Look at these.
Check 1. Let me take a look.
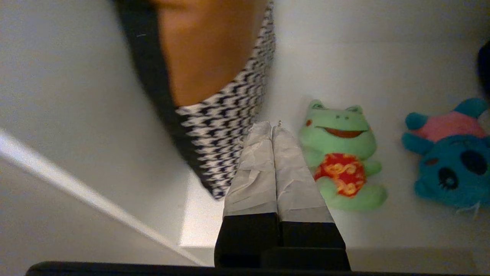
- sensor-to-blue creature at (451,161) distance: 14.1 in.
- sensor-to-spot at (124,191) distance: 9.4 in.
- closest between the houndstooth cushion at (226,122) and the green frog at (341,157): The houndstooth cushion.
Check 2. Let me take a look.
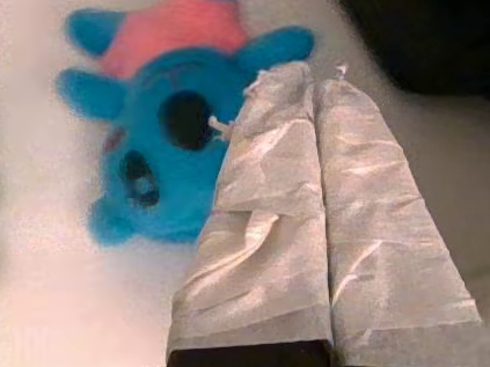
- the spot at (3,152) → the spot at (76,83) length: 2.4 in.
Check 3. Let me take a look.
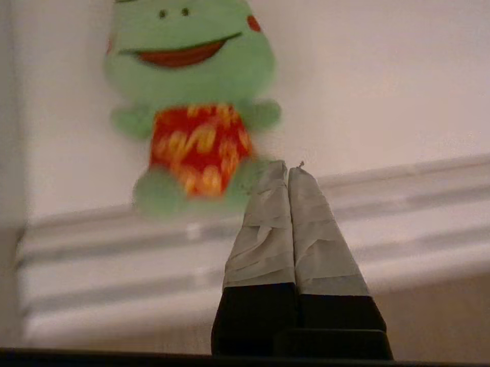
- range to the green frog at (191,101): 8.6 in.
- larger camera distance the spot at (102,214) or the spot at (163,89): The spot at (102,214).
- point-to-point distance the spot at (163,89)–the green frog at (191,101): 0.8 in.
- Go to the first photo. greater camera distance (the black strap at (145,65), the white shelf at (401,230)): The white shelf.
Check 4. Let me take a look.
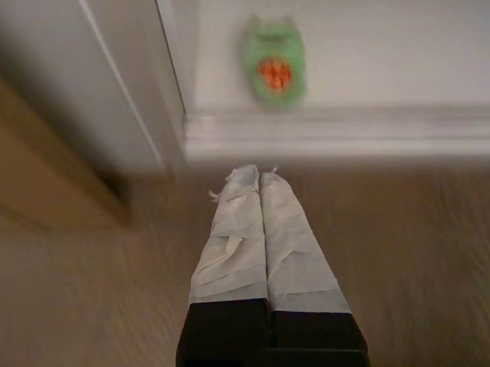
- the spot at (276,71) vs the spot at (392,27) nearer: The spot at (276,71).
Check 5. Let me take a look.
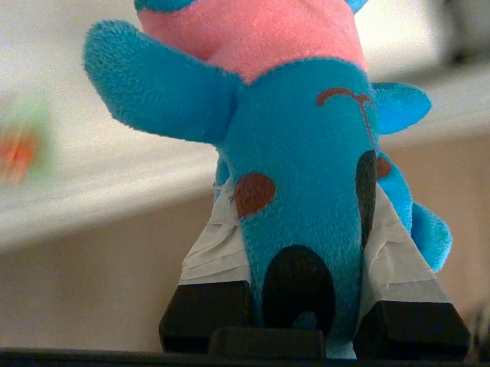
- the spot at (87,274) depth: 26.9 in.
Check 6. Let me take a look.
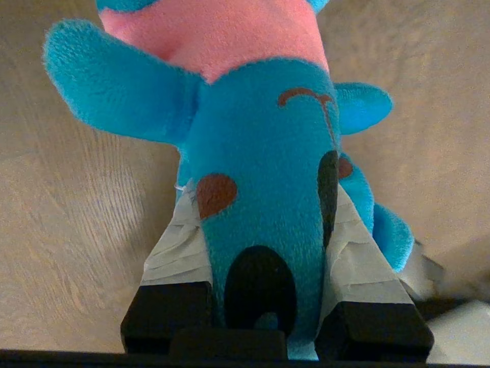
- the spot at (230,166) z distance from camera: 3.6 in.
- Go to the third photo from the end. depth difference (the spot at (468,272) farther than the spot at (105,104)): 8.2 in.
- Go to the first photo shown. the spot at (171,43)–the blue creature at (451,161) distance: 16.0 in.
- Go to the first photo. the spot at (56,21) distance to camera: 6.0 in.
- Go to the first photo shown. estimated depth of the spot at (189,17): 7.0 in.
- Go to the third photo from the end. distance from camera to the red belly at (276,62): 26.2 in.
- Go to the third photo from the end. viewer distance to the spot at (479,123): 28.6 in.
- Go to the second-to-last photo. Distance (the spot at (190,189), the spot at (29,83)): 13.1 in.
